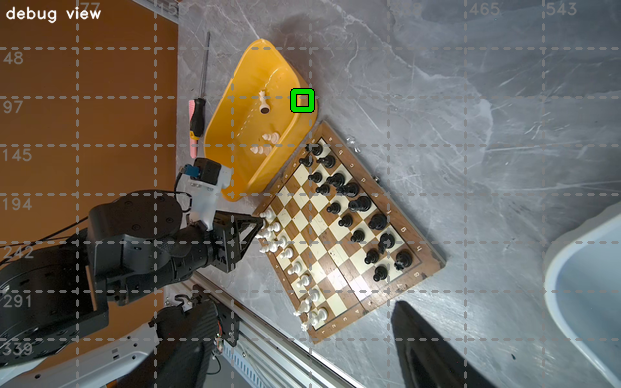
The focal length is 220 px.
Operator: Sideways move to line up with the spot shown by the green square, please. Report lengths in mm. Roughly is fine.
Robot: right by 3 millimeters
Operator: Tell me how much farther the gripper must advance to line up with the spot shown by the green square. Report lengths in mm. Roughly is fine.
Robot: around 256 millimeters
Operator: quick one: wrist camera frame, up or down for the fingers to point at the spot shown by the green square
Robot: up
